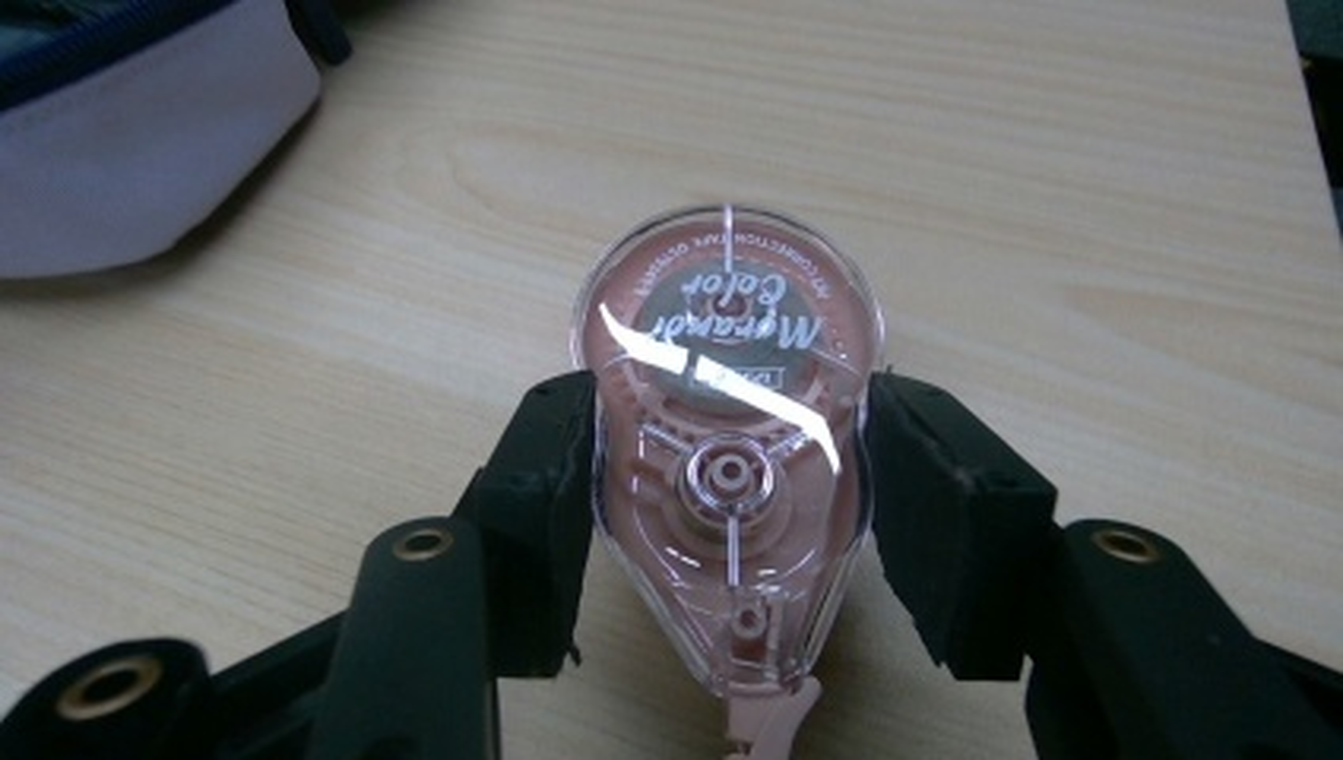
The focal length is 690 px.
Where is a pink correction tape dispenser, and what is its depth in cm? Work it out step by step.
Position in the image: (723, 321)
Edge pixels: (703, 686), (737, 206)
Span in pixels = √((737 − 703)² + (686 − 206)²) = 481 px
Physical span ≈ 6.6 cm
Distance = focal length × physical span ÷ span in pixels = 690 × 6.6 ÷ 481 = 9.5 cm
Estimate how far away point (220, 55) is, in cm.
15.8
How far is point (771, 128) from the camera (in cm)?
18.6
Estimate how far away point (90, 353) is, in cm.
15.3
